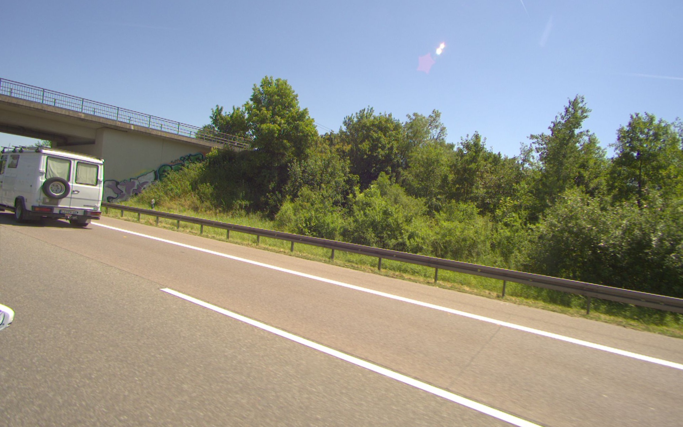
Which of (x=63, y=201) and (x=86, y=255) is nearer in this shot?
(x=86, y=255)

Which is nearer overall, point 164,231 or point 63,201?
point 63,201

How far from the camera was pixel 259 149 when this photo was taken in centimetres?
3031

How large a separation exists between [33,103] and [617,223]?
3876 cm

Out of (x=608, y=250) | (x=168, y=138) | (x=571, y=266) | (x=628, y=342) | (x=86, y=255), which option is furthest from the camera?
(x=168, y=138)

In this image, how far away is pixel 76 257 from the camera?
25.2ft

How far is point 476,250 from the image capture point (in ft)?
48.2

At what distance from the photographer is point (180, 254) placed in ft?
32.9

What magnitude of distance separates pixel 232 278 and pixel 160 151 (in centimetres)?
2947

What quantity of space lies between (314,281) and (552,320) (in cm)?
535

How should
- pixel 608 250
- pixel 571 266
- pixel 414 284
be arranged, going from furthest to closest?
pixel 571 266 > pixel 608 250 > pixel 414 284

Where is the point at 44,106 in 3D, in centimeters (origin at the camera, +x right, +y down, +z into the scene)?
(-2420, -909, 2851)

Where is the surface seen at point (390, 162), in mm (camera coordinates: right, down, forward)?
(5434, -6685, 40524)

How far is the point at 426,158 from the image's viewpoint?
28134 millimetres

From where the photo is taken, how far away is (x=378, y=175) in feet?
114

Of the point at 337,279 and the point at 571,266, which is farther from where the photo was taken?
the point at 571,266

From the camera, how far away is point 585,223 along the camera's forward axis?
11.9 meters

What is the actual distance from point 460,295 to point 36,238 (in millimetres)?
11660

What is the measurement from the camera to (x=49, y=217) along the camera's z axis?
11403mm

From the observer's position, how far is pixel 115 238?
1177cm

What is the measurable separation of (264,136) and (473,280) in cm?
2220

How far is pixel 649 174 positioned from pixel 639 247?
1230 centimetres

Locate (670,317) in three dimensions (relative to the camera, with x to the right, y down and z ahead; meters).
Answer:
(8.92, 2.47, 9.57)
